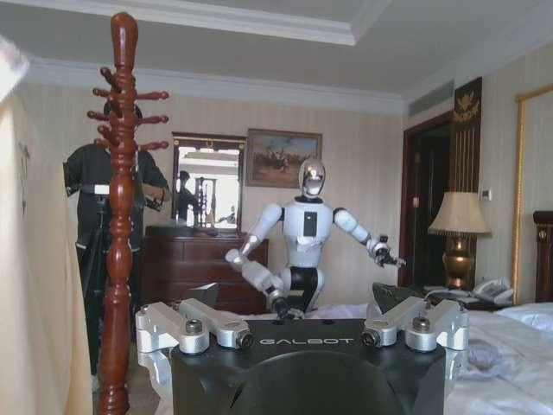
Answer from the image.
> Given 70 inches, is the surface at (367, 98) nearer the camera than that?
no
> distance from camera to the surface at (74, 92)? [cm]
Its depth is about 333.3 centimeters.
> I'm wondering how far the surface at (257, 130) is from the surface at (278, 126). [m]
It's about 0.244 meters.
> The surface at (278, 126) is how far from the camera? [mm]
The camera is 3677 millimeters from the surface at (278, 126).
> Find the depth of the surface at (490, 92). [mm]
Roughly 2627 millimeters.
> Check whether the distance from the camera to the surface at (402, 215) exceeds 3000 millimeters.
yes
